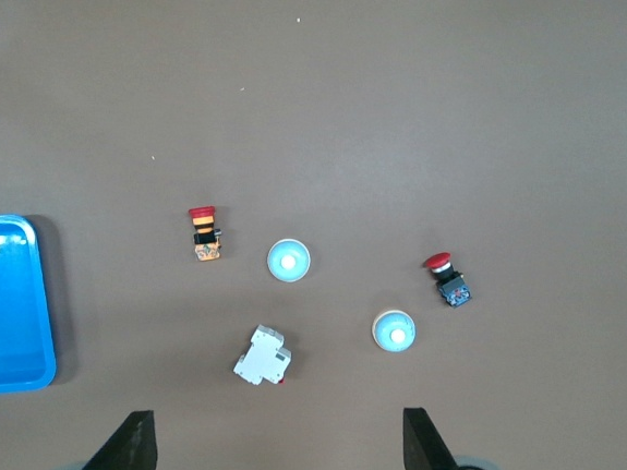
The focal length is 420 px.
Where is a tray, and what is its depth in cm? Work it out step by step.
Position in the image: (4, 349)
Edges: (5, 215), (5, 392)
Size in the image = 392 - 215 = 177 px
True size ≈ 26.5 cm
Depth = focal length * true size / size in the image = 420 * 26.5 / 177 = 62.9 cm
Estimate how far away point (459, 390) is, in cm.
66.5
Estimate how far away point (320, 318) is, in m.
0.653
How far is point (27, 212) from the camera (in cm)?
63.4
